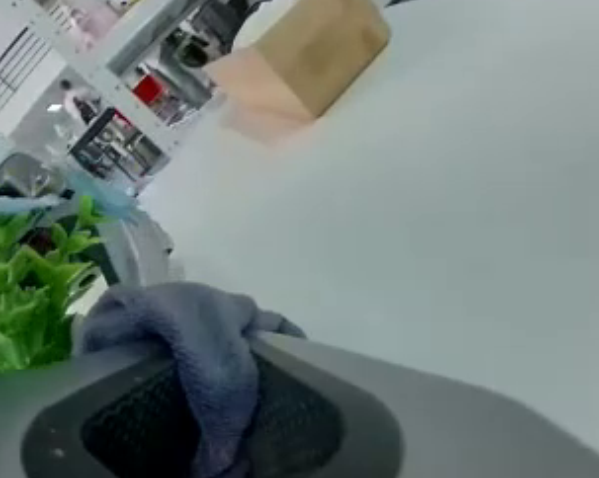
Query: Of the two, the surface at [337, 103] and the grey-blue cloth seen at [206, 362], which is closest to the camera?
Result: the grey-blue cloth seen at [206, 362]
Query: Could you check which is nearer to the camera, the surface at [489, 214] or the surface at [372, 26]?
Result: the surface at [489, 214]
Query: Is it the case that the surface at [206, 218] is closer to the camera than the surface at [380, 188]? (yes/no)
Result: no
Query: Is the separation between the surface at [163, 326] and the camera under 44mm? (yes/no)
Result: no
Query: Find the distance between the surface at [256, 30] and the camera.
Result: 267mm
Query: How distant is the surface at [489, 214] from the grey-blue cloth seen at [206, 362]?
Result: 121mm
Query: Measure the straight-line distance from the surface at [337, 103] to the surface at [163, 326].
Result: 225mm
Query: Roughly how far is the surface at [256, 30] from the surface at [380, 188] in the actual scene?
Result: 232mm
